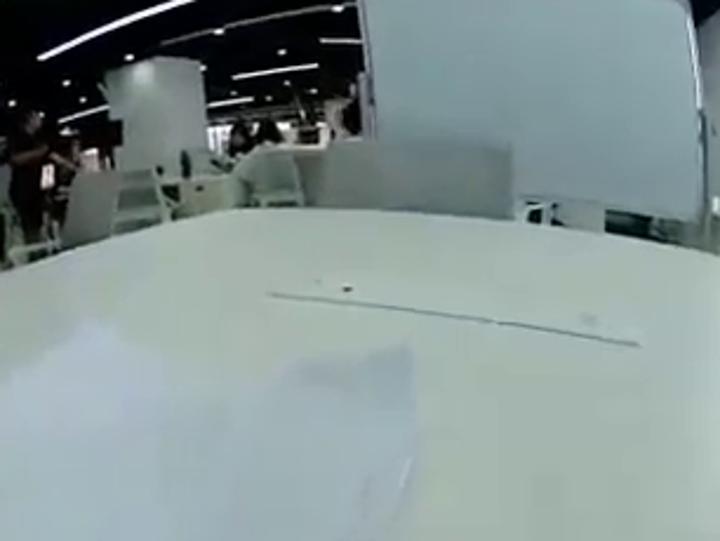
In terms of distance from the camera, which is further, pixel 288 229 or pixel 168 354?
pixel 288 229

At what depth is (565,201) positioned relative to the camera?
3.854ft

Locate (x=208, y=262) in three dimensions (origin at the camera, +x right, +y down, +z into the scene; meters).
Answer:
(-0.173, -0.012, 0.555)

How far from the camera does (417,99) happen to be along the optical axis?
118.0cm

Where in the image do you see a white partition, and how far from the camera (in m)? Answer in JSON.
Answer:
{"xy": [532, 78], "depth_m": 1.119}

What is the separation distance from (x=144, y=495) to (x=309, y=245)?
496mm

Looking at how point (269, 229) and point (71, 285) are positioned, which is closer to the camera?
point (71, 285)

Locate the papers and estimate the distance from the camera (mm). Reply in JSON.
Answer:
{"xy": [107, 478], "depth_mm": 159}

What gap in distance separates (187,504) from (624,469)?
177mm

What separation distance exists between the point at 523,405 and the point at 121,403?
20.2cm

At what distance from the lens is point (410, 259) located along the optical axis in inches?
21.61

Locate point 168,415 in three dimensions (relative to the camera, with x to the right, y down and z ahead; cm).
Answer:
(-8.9, 6.7, 21.2)

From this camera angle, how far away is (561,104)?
1.121 m

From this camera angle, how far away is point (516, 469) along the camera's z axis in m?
0.180

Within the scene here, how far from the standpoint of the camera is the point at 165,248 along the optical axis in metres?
0.677

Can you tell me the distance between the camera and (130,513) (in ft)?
0.462

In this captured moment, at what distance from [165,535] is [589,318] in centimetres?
34.4

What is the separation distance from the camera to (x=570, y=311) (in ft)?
1.264

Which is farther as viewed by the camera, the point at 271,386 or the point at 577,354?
the point at 577,354

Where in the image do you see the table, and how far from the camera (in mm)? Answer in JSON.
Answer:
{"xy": [650, 455], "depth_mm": 187}
